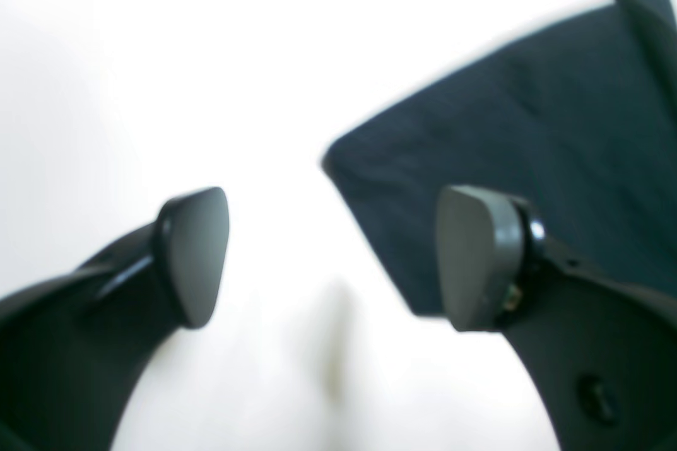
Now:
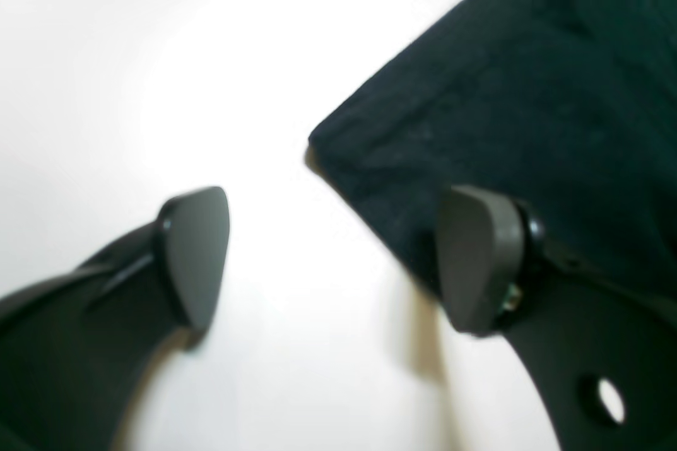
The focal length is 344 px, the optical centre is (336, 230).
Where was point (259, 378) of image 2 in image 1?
[268, 311]
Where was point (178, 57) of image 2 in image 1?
[260, 64]
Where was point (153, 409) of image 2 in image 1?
hidden
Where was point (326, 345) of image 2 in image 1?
[319, 301]
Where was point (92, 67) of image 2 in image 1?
[196, 56]
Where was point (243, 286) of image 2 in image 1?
[272, 246]
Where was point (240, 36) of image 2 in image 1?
[309, 59]
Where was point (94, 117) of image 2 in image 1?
[191, 95]
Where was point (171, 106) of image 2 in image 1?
[248, 101]
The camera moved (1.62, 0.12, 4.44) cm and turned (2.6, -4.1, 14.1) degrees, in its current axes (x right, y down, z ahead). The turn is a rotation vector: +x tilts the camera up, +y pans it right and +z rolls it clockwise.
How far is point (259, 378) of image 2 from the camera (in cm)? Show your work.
Same point in image 1: (268, 311)
Lens distortion: small
Corrected for the turn = (268, 311) rotated by (-2.6, 4.1, -14.1) degrees = (316, 338)
Parallax in x = 316 − 259 = 57 px
Pixels from centre = 316 − 336 = -20 px
Depth = (focal length × move right − pixels from centre × move ahead) ÷ parallax = (344 × 1.62 − (-20) × 4.44) ÷ 57 = (557.28 − (-88.8)) ÷ 57 = 646.08 ÷ 57 = 11.3 cm
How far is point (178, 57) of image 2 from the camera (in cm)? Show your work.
Same point in image 1: (260, 64)
Lens distortion: small
Corrected for the turn = (260, 64) rotated by (-2.6, 4.1, -14.1) degrees = (252, 105)
Parallax in x = 252 − 178 = 74 px
Pixels from centre = 252 − 336 = -84 px
Depth = (focal length × move right − pixels from centre × move ahead) ÷ parallax = (344 × 1.62 − (-84) × 4.44) ÷ 74 = (557.28 − (-372.96)) ÷ 74 = 930.24 ÷ 74 = 12.6 cm
